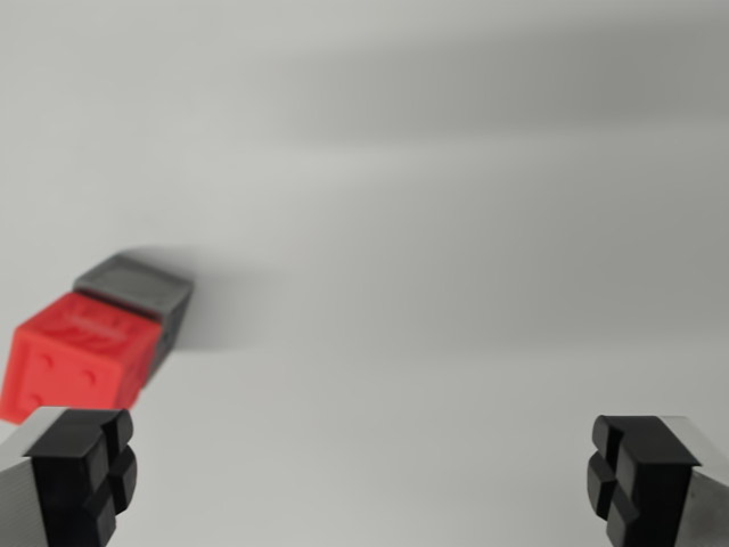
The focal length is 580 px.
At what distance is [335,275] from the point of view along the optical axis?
379 millimetres

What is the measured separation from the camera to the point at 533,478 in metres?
0.424

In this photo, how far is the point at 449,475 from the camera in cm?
42.5

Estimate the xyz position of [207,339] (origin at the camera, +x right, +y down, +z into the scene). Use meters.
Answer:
(-0.113, 0.044, 0.395)

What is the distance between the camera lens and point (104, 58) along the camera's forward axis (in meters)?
0.341

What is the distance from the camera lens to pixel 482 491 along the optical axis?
0.429 metres

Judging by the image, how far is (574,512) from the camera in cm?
43.3

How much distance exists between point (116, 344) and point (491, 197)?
0.232 metres

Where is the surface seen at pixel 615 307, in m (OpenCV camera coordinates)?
(0.160, 0.021, 0.382)

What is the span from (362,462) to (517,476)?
114 millimetres

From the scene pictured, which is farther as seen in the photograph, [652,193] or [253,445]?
[253,445]

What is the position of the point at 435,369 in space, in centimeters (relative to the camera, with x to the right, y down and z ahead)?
(4.3, 6.5, 39.9)

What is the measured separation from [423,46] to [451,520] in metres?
0.334

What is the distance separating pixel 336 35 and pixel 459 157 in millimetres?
101

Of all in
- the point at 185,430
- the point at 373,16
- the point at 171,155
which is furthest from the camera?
the point at 185,430

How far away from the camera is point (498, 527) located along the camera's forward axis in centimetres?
43.8

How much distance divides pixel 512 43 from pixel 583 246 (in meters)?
0.133

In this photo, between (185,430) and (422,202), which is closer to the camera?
(422,202)

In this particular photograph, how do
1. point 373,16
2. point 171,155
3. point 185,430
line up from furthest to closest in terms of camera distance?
point 185,430
point 171,155
point 373,16

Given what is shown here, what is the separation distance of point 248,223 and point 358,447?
17.9 cm

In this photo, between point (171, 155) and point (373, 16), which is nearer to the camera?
point (373, 16)

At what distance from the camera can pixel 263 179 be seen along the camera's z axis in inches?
14.21

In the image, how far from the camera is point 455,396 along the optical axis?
405 mm
